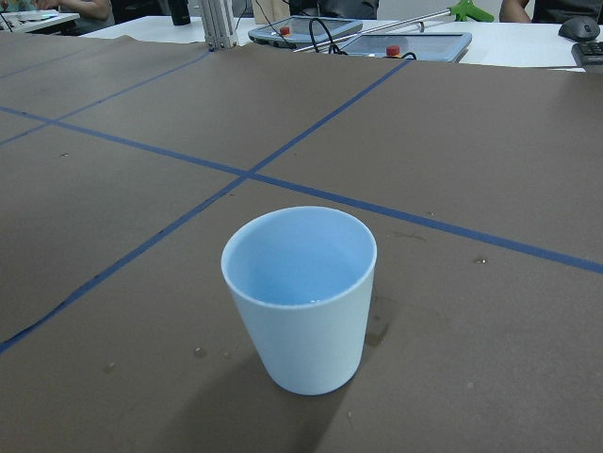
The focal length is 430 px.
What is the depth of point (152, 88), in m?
0.735
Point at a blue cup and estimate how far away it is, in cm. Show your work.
Location: (298, 266)
Edge pixels: (278, 210), (350, 377)
Size in pixels = sqrt((350 - 278)**2 + (377 - 210)**2) = 182 px
Physical size ~ 10.0 cm
Depth = focal length * physical size / size in pixels = 430 * 10.0 / 182 = 23.6 cm
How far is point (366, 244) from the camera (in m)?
0.219
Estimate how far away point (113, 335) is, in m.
0.292
